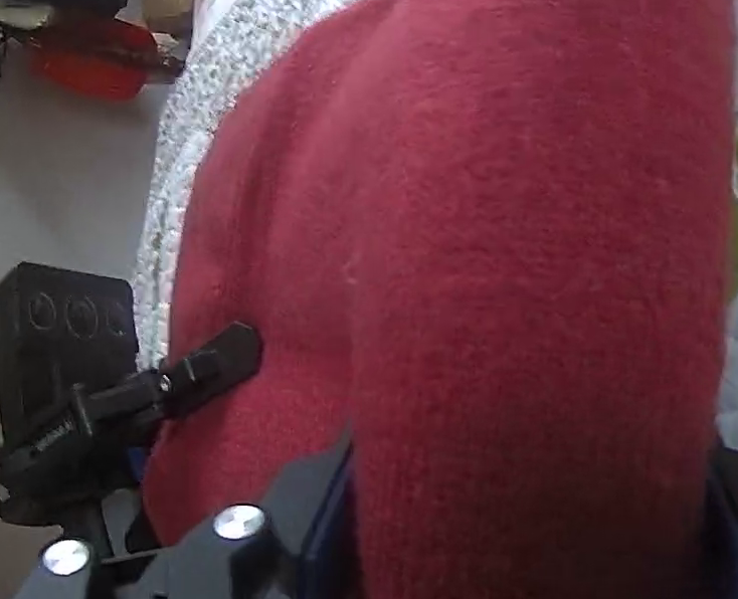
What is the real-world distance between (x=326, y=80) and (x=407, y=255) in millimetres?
124

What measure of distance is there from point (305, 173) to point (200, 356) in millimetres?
79

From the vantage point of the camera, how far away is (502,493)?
0.080 m

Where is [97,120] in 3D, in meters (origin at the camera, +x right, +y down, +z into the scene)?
(-1.112, -0.662, 2.216)

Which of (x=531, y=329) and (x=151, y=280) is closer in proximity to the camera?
(x=531, y=329)

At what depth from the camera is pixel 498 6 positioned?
94mm

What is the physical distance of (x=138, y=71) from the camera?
6.854ft

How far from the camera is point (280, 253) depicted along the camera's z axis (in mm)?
195

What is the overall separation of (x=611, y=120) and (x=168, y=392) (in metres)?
0.194

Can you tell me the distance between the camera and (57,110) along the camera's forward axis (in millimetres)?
2121

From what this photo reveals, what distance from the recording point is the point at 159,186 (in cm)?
83.9

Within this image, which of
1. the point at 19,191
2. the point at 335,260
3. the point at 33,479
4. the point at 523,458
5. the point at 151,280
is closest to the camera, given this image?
the point at 523,458

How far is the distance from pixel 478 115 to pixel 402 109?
20mm

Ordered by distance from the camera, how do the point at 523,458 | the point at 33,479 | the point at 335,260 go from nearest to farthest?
the point at 523,458 < the point at 335,260 < the point at 33,479

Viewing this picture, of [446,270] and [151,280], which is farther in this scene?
[151,280]

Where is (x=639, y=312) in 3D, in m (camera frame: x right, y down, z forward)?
(0.036, 0.002, 0.078)

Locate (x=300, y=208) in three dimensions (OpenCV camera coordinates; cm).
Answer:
(-2.1, -2.7, 18.4)

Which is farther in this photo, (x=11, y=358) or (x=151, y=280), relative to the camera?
(x=151, y=280)

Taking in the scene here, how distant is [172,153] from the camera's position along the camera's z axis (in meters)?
0.765

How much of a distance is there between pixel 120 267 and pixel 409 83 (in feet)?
7.802

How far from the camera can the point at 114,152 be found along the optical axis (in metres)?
2.259

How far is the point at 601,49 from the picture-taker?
8.3 cm

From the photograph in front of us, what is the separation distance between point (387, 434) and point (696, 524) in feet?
0.158
